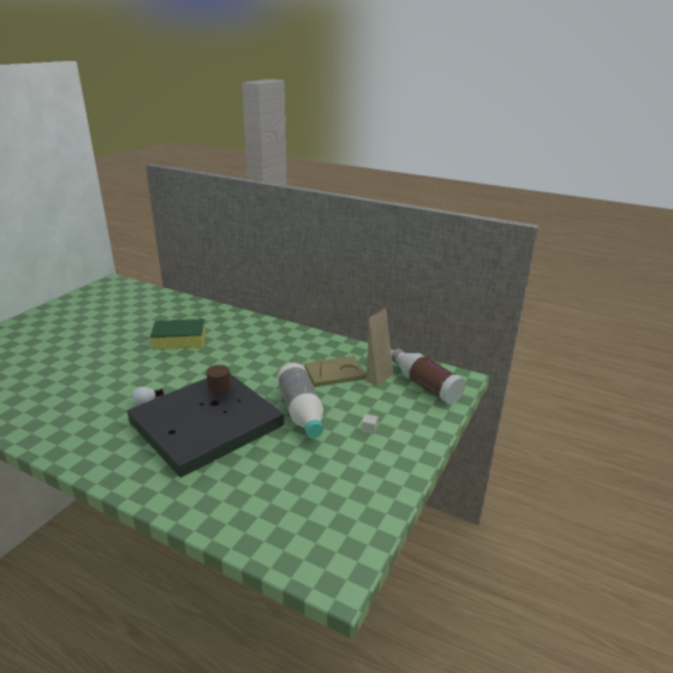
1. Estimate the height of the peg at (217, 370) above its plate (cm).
3.3
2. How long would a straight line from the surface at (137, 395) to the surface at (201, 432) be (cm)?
16.9
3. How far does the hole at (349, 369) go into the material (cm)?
0.6
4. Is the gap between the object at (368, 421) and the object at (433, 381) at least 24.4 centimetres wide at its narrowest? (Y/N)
N
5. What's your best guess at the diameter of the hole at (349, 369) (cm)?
3.9
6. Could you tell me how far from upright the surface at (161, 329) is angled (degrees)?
88
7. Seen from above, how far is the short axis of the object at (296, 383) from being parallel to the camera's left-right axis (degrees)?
17
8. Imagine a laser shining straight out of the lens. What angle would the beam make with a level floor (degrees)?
29
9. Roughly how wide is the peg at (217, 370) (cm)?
4.4
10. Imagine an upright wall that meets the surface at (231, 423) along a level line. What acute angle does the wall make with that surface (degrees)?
90
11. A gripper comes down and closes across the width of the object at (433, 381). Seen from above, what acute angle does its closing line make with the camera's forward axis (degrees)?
52
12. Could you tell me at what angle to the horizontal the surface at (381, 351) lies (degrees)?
79
